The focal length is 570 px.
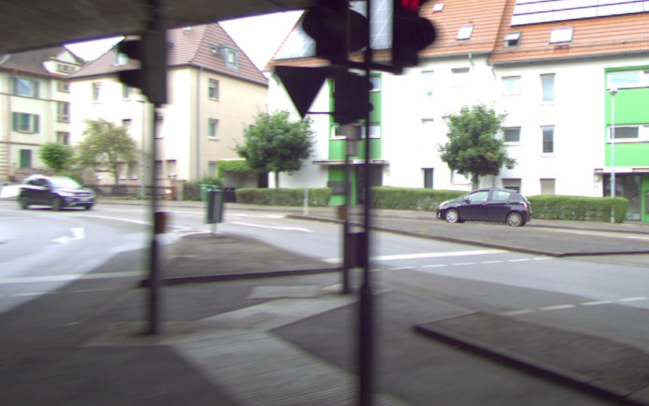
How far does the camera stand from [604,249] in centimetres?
1200

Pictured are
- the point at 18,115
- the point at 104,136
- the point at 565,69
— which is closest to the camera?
the point at 565,69

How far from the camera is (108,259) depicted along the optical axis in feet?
36.8

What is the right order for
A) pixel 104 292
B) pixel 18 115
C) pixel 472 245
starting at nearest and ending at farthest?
1. pixel 104 292
2. pixel 472 245
3. pixel 18 115

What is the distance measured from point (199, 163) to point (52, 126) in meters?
20.7

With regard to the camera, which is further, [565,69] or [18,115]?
[18,115]

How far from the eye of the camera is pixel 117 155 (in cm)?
4045

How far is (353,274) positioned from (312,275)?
631 millimetres

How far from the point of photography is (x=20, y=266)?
10583 millimetres

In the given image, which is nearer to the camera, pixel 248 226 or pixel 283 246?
pixel 283 246

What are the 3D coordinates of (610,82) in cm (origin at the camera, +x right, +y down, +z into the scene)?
(1483, -599, 2803)

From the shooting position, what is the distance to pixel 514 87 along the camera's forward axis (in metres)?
30.6

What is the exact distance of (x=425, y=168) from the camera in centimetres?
3317

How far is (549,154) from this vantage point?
2943 centimetres

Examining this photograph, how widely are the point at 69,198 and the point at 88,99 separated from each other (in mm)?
20587

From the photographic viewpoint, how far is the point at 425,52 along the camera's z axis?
3.58m

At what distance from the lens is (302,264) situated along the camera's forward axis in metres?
9.57

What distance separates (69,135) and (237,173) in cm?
1541

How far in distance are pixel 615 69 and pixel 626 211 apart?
25.5ft

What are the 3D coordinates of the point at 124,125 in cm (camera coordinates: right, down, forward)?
(-1477, -560, 4515)

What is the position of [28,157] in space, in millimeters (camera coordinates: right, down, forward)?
(-25676, -3885, 54049)

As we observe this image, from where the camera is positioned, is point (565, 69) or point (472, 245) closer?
point (472, 245)

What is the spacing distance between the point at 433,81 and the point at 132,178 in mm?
23876
